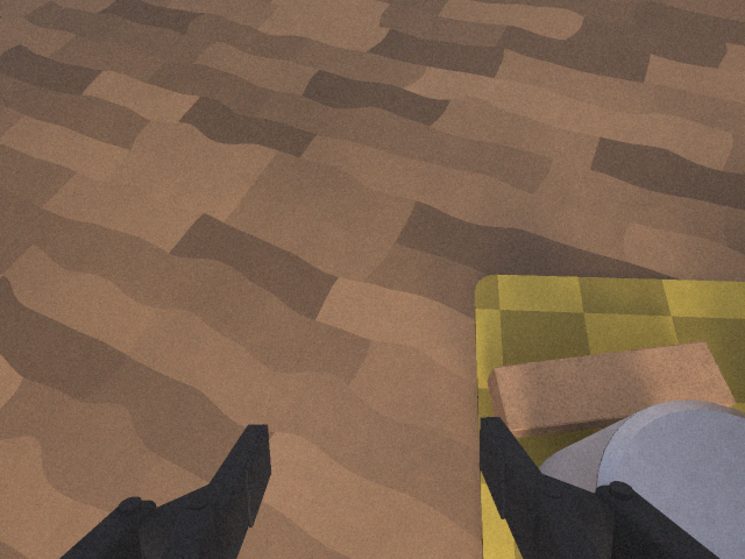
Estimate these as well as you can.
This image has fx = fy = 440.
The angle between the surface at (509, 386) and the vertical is 90°.
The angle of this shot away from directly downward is 29°.
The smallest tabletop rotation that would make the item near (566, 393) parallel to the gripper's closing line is 4°.
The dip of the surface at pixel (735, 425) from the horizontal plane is 0°.
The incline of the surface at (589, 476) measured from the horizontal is 90°.
